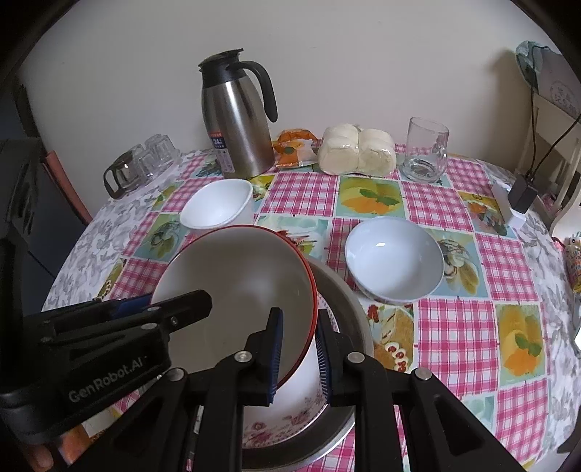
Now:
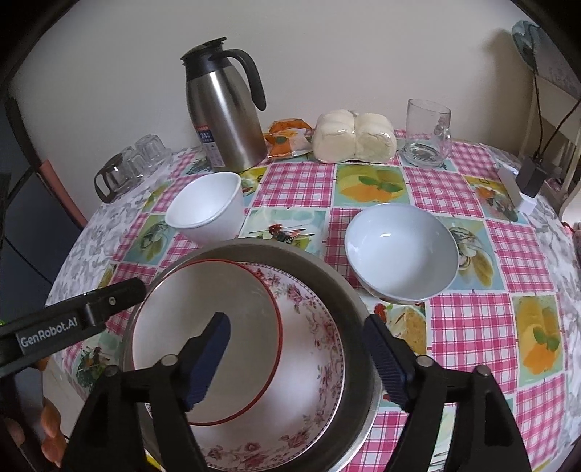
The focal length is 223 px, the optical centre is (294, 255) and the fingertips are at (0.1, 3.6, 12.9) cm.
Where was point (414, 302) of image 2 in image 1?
[404, 304]
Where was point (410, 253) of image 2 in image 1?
[402, 262]
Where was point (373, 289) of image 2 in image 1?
[368, 291]
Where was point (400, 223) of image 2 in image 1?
[394, 235]
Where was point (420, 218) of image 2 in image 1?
[413, 231]
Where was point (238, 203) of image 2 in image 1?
[249, 209]
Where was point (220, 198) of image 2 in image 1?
[233, 204]
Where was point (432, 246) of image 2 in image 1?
[422, 256]
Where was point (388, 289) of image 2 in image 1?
[382, 292]
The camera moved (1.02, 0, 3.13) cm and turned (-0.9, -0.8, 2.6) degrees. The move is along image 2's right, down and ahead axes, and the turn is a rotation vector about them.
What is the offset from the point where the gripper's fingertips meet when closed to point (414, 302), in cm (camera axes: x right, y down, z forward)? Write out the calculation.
Match in image 1: (404, 304)
Lens distortion: too large to triangulate
Depth ≈ 15.9 cm
Right of the camera ≈ 9.7 cm
Down from the camera ≈ 3.8 cm
Offset = (right, down, depth) - fingertips = (9.7, 3.8, 15.9) - (0.1, 3.6, 12.9) = (9.6, 0.2, 3.0) cm
Between the fingers? no
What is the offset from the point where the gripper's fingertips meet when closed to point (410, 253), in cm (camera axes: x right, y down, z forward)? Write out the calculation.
Match in image 1: (402, 262)
Lens distortion: too large to triangulate
Depth ≈ 22.3 cm
Right of the camera ≈ 12.8 cm
Down from the camera ≈ -0.2 cm
Offset = (right, down, depth) - fingertips = (12.8, -0.2, 22.3) - (0.1, 3.6, 12.9) = (12.7, -3.8, 9.4) cm
Between the fingers? no
